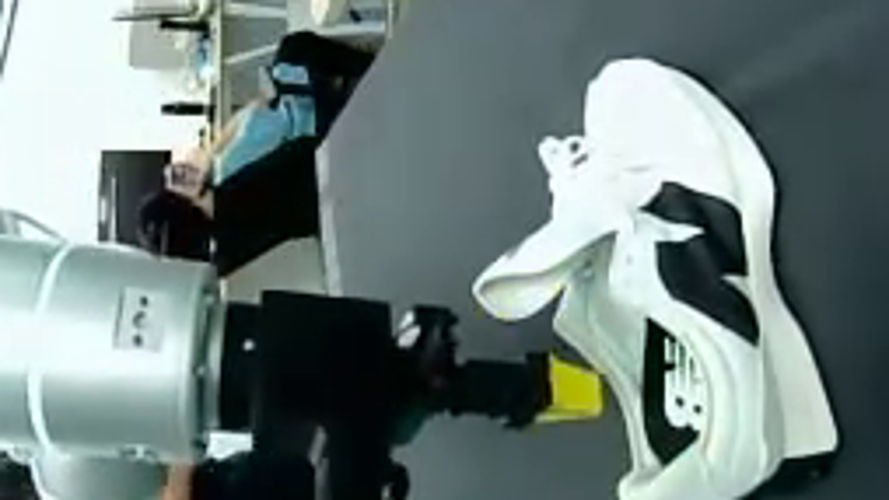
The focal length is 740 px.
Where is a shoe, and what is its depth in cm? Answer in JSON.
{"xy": [649, 253], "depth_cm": 39.3}
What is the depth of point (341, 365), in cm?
31.5
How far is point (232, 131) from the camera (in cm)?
214.3
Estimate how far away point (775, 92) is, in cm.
42.0
